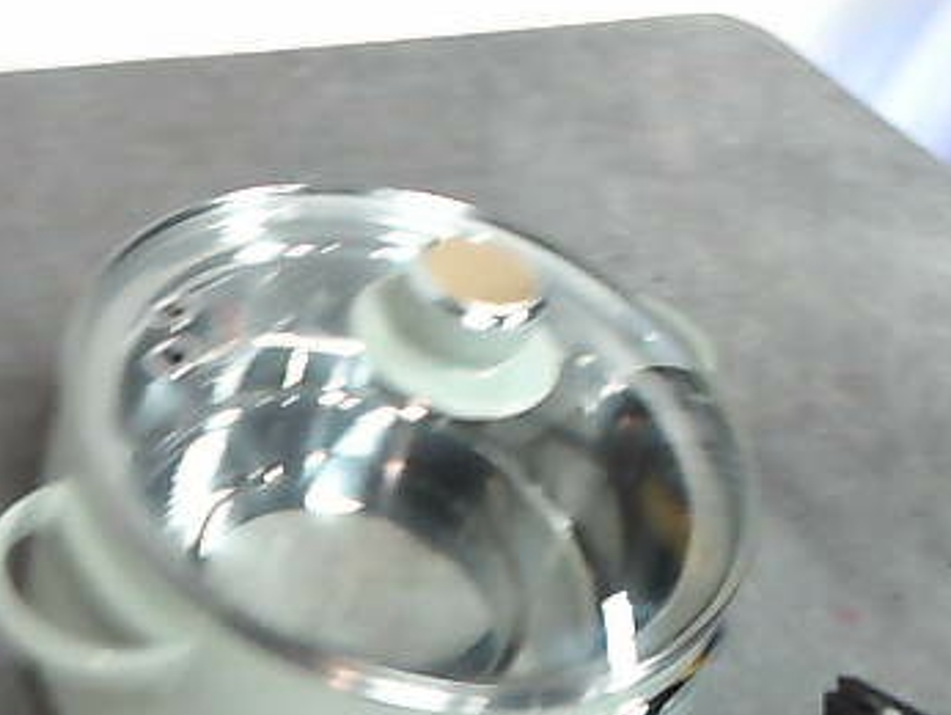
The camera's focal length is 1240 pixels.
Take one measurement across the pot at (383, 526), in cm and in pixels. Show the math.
Actual size ≈ 21.2 cm
Opposite edges: (55, 419), (692, 676)
Apparent size = √((692 − 55)² + (676 − 419)²) = 687 px
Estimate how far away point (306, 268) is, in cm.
48.5
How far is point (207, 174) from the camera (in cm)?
73.7
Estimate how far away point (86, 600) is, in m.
0.372
